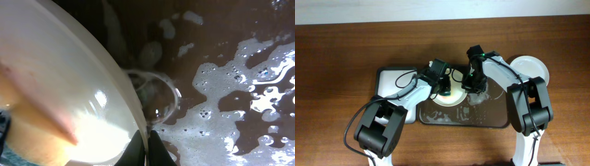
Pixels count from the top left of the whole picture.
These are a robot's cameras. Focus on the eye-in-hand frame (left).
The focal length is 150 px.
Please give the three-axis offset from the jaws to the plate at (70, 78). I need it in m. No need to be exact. left by 0.04 m, up by 0.04 m, forward by 0.01 m
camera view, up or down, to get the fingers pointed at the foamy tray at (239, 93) up
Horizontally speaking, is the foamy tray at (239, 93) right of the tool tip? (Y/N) Y
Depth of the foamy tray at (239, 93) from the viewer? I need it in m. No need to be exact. 0.07 m
